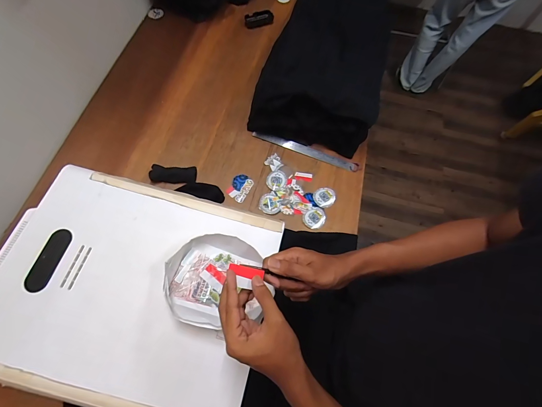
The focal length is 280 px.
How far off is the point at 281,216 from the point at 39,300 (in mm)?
546

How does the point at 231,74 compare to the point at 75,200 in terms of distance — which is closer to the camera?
the point at 75,200

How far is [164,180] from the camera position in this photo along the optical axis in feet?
2.642

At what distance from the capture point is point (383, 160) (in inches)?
71.72

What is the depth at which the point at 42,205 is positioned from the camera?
1.906ft

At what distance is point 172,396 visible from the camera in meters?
0.479

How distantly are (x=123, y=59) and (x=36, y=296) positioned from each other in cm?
85.1

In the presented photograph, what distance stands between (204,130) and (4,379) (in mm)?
701

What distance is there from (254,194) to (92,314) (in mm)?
466

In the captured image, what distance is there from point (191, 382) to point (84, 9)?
1109 millimetres

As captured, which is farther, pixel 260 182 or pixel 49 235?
pixel 260 182

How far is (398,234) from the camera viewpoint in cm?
165.0

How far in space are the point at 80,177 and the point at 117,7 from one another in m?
0.704

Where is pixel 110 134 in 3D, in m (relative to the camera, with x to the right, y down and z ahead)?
(-0.500, -0.215, 0.883)

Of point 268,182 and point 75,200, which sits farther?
point 268,182

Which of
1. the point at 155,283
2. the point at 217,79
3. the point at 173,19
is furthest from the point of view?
the point at 173,19

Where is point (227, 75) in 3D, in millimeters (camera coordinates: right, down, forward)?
(-150, -443, 985)

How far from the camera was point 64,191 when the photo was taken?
1.950 feet

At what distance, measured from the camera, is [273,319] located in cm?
35.7

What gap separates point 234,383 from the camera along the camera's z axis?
1.660 ft

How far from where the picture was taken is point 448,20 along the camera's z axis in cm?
175.9

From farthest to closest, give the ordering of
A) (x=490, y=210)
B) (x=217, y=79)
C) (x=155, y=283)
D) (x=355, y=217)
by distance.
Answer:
1. (x=490, y=210)
2. (x=217, y=79)
3. (x=355, y=217)
4. (x=155, y=283)

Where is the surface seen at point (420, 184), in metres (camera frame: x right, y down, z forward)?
(0.947, -0.123, 1.803)
